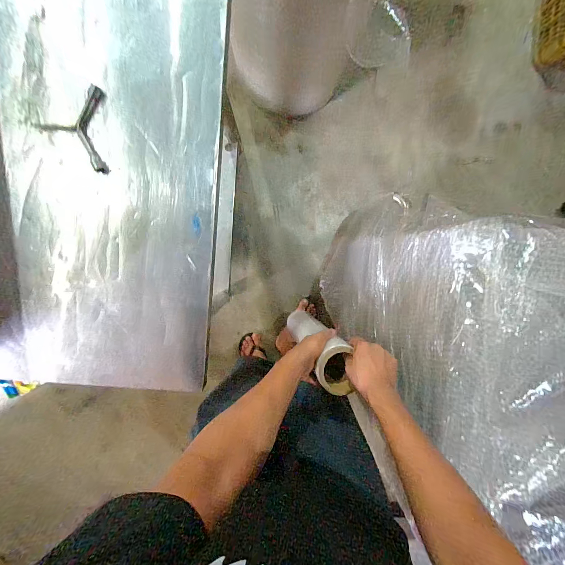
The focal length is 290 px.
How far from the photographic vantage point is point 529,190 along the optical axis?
135.0 cm

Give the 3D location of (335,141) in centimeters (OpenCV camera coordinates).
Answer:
(22.3, -59.7, 121.4)

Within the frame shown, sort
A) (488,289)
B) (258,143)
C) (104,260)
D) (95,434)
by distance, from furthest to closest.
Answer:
(95,434)
(258,143)
(104,260)
(488,289)

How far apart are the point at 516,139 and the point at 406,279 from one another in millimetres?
1199

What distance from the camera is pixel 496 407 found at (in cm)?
46.4

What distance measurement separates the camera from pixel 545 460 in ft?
1.579

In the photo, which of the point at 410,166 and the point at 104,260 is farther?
the point at 410,166

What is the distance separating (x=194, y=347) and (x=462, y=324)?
457 mm

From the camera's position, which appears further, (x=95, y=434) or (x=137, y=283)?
(x=95, y=434)

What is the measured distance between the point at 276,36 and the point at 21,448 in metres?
2.084

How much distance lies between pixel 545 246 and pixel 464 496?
385 mm

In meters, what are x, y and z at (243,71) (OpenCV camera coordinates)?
(-0.148, -0.802, 1.090)

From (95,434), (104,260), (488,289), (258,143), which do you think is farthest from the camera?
(95,434)

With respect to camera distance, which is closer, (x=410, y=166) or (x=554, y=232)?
(x=554, y=232)

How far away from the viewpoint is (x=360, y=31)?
1.055 metres

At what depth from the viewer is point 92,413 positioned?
1.408 metres

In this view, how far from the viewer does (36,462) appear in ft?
4.526

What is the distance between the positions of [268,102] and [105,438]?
5.695 feet

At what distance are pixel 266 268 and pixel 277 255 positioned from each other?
75 millimetres

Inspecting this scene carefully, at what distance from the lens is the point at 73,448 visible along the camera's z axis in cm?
139.8

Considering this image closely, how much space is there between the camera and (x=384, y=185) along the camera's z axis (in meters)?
1.247

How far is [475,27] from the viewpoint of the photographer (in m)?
1.193

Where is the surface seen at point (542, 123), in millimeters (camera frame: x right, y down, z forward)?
(1128, -693, 1244)
